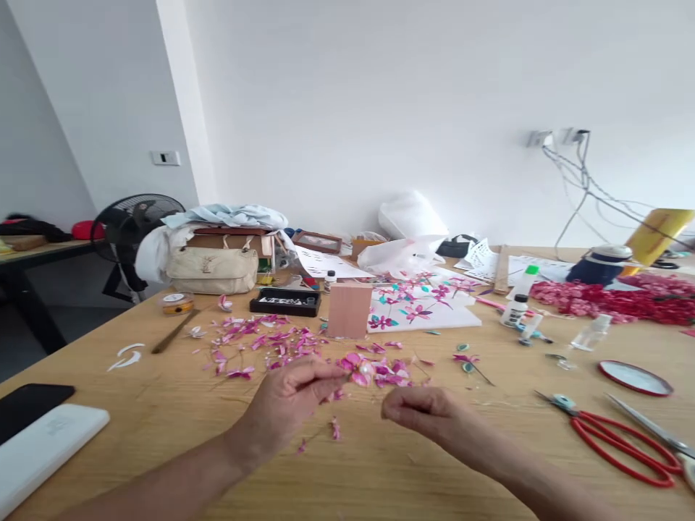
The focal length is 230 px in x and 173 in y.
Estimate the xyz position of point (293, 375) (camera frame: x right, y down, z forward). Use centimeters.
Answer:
(-5.1, 14.2, 20.7)

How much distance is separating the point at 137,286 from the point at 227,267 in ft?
3.031

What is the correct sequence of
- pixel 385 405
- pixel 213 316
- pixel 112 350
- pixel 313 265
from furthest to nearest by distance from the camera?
pixel 313 265
pixel 213 316
pixel 112 350
pixel 385 405

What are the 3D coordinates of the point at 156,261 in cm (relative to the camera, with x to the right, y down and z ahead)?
(-58.4, 0.4, 62.6)

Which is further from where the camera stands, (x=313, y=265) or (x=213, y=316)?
(x=313, y=265)

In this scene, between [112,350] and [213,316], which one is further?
[213,316]

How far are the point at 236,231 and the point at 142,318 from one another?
1.203ft

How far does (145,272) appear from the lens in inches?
24.73

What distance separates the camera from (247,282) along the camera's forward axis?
607 millimetres

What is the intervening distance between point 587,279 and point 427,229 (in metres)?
0.577

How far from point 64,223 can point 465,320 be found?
1.867 meters

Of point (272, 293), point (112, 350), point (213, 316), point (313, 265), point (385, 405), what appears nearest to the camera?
point (385, 405)

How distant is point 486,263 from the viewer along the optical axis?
40.35 inches

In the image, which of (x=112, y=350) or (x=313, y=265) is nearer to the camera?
(x=112, y=350)

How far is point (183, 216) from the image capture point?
1.879 feet

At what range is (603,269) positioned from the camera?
79.1 centimetres

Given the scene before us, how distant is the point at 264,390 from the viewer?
0.653 ft

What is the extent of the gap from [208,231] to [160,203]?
0.486m

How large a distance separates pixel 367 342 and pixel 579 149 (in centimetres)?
147.6

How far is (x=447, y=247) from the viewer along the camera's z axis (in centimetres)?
112.4

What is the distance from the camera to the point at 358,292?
419mm

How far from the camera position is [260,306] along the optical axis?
0.525 meters

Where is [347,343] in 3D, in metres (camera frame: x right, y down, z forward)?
(-0.002, 0.210, 0.438)
